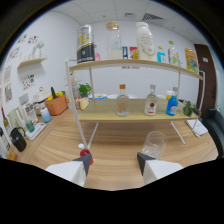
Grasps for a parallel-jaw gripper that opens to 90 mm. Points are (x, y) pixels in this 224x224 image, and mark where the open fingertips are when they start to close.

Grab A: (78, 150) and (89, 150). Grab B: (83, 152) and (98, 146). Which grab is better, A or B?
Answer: A

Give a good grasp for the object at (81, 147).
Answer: [[76, 152], [90, 149]]

